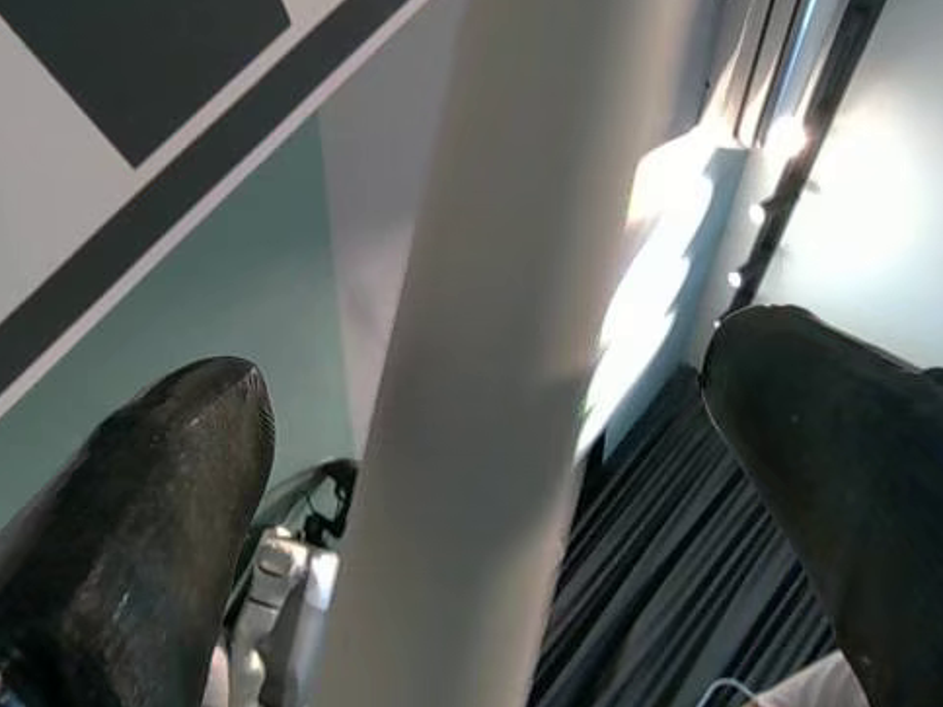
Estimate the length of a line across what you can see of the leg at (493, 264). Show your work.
True size ≈ 2.8 cm
Edges: (411, 246), (607, 291)
Size in pixels = √((607 - 411)² + (291 - 246)²) = 201 px
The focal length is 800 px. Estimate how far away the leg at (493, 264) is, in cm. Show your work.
Distance = focal length · true size / size in pixels = 800 · 2.8 / 201 = 11.1 cm
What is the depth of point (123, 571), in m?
0.06
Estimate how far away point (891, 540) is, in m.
0.07
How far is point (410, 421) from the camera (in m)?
0.11
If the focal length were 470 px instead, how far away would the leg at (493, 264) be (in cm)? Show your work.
Distance = focal length · true size / size in pixels = 470 · 2.8 / 201 = 6.5 cm
